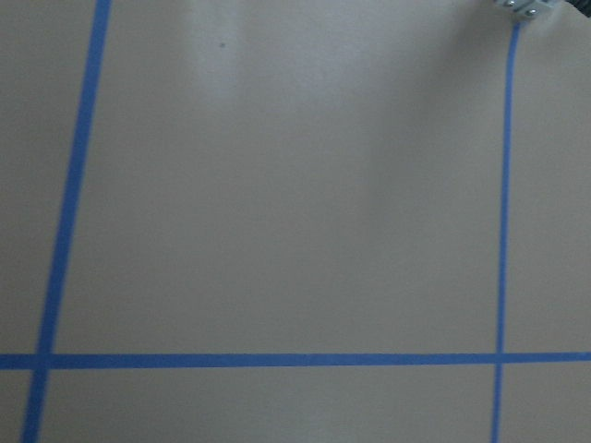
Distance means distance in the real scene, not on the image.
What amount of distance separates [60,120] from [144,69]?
0.07 m

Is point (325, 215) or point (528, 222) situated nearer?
point (325, 215)

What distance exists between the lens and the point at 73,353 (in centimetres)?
29.8

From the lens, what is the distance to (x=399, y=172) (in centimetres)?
42.6

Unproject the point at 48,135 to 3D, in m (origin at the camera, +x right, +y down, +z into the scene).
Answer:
(-0.172, -0.061, 0.297)

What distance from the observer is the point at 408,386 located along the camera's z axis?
0.42m

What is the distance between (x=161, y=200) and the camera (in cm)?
32.8

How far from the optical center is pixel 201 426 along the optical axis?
1.097 ft

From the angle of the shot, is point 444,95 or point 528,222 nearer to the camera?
point 444,95

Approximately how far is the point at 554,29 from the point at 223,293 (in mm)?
514

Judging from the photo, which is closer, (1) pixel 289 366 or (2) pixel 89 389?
(2) pixel 89 389

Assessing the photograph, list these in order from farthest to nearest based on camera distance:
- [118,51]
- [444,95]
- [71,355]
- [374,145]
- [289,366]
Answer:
1. [444,95]
2. [374,145]
3. [289,366]
4. [118,51]
5. [71,355]

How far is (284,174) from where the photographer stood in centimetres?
37.2

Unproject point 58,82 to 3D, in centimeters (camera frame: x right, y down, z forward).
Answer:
(-16.7, -9.9, 30.1)

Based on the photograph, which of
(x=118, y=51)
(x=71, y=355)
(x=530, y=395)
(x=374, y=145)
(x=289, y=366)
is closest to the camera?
(x=71, y=355)

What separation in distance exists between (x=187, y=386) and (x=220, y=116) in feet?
0.70

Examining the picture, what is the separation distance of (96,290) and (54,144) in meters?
0.11

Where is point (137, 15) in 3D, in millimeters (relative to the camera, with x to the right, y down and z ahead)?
(-121, -159, 326)

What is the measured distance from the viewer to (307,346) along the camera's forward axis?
37.4 centimetres

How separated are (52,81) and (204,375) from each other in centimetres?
24.3

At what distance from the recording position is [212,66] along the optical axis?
1.146ft

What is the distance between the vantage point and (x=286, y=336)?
1.205ft

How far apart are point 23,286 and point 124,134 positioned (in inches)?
4.96
